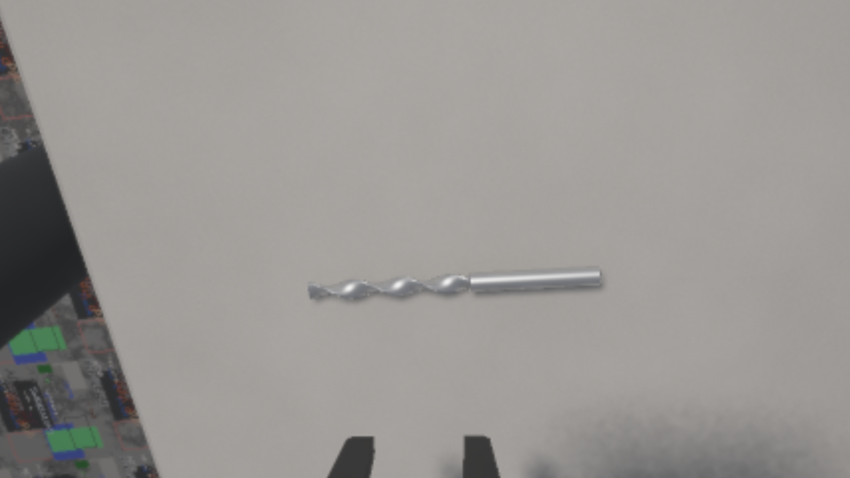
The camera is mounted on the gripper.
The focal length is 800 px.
lateral delta fingertips to the drill bit at (469, 282)
[centimetres]
=> That's 0.8cm to the right.
How far is it from the fingertips to pixel (688, 231), in centimetres?
=> 7.9cm from the fingertips.
How far is pixel (429, 328) from where the fingertips are, in centimetres?
=> The fingertips are 5.1cm from pixel (429, 328).
how far do the fingers have to go forward to get to the drill bit at (469, 282)
[centimetres]
=> 4.6cm in the pointing direction.
Which way, up or down in the wrist camera picture, should the jaws move so they point straight at the drill bit at (469, 282)?
=> Looks like up.
